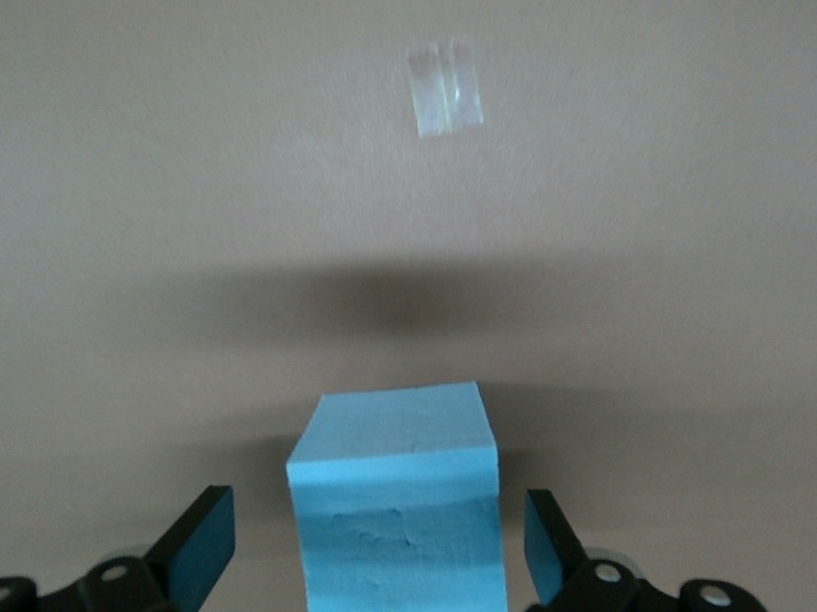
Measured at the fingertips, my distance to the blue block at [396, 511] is 2.7 centimeters.
